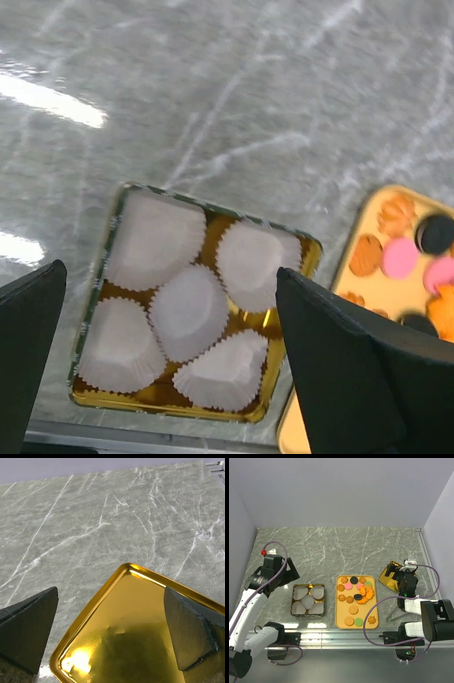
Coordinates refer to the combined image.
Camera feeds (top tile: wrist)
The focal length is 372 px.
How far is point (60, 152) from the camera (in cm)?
28.7
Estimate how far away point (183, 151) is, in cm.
31.3
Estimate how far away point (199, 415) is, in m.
0.310
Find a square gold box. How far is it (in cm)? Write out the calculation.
Position in the image: (167, 395)
Edge pixels: (162, 412), (223, 208)
Apparent size = sqrt((223 - 162)^2 + (412 - 208)^2) = 213 px
True size: about 17.5 cm
Distance = focal length * true size / apparent size = 372 * 17.5 / 213 = 30.6 cm
